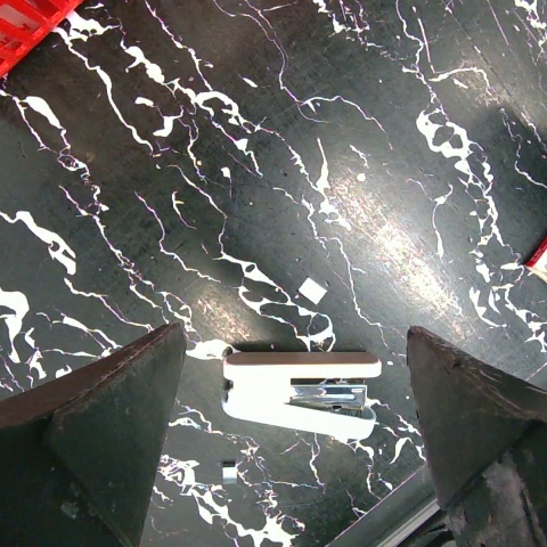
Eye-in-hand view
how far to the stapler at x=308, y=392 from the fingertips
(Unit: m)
0.157 m

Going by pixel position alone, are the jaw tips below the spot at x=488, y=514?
no

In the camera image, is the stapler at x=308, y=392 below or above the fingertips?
below

